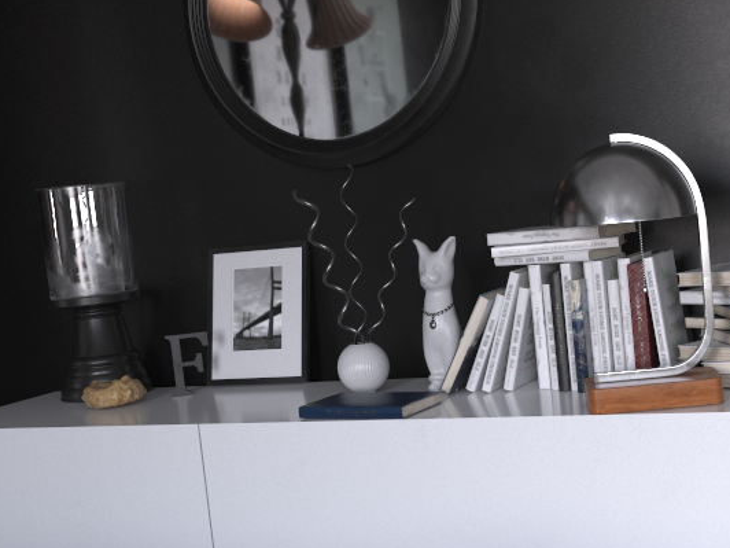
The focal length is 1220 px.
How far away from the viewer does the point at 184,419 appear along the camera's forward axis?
10.2ft

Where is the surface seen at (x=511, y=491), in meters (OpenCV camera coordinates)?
(0.32, 0.48, 2.66)

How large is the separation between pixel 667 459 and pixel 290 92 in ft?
5.27

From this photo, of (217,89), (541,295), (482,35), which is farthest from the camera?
(217,89)

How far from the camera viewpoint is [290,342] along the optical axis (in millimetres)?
3537

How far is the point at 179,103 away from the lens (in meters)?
3.73

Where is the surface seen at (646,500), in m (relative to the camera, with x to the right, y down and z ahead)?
(0.60, 0.48, 2.52)

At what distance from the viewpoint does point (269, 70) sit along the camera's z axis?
3.54 metres

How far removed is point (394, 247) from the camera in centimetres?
315

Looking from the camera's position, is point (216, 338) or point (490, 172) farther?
point (216, 338)

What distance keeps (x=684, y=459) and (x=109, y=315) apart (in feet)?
6.15

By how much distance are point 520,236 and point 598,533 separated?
2.49 ft

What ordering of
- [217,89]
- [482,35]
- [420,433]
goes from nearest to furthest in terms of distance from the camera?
[420,433]
[482,35]
[217,89]

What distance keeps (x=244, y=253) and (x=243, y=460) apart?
854mm

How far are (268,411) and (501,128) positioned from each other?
38.3 inches

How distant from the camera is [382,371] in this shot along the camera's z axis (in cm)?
314

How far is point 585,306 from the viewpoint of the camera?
2854 millimetres

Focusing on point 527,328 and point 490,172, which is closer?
point 527,328

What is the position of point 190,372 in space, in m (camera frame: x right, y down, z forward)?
(-0.53, 0.31, 3.81)

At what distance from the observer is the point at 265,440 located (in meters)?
2.93

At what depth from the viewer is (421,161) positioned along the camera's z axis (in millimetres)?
3388

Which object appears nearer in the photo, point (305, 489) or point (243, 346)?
point (305, 489)

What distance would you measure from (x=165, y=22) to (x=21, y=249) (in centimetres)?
91
